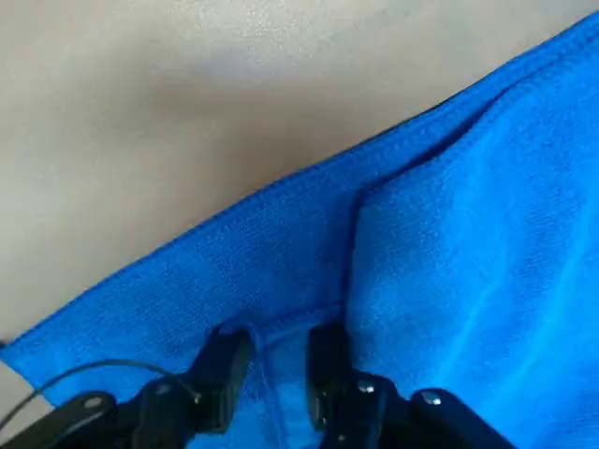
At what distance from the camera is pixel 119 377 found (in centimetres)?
16.9

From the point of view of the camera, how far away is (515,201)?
152 millimetres

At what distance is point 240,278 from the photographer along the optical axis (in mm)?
156

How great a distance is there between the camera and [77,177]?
136 mm

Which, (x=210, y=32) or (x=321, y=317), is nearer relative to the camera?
(x=210, y=32)

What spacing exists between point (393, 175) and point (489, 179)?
1.52 inches

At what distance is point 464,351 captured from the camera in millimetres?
178

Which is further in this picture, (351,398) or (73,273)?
(73,273)

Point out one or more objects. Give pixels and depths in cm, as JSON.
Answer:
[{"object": "blue towel", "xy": [449, 235], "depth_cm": 13.9}]

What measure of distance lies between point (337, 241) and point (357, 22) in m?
0.084

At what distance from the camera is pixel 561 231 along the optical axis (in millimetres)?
158

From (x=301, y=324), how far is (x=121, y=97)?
0.118 m

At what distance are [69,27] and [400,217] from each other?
0.130m

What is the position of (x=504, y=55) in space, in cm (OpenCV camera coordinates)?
(7.8, -6.7, 13.8)

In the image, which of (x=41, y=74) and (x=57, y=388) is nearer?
(x=41, y=74)

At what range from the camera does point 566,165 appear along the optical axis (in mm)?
149

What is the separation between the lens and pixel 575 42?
0.449 feet

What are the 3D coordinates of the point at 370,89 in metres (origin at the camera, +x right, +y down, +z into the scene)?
(0.026, -0.053, 0.137)
